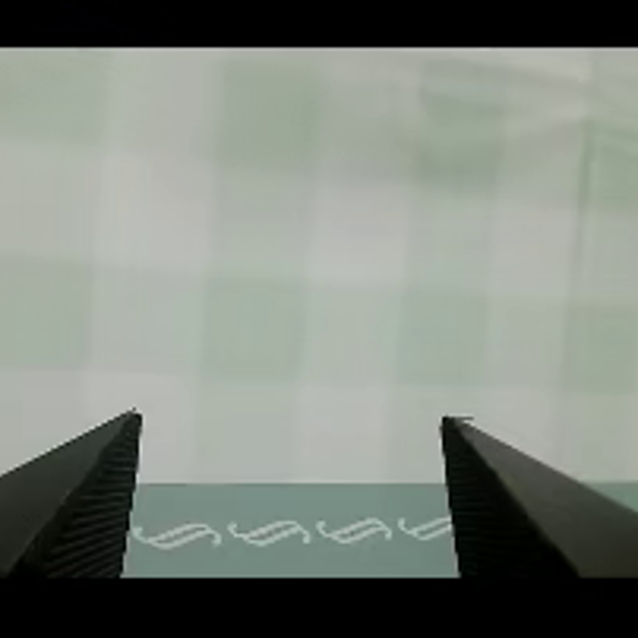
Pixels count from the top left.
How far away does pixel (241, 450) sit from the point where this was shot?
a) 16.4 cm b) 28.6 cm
b)
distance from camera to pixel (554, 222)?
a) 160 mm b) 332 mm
b)
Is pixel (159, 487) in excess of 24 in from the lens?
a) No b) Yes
a)
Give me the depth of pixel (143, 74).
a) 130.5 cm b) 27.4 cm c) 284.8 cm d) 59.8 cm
b)
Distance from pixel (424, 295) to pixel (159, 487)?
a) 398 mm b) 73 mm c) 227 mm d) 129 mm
d)
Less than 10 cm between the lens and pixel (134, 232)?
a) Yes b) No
b)
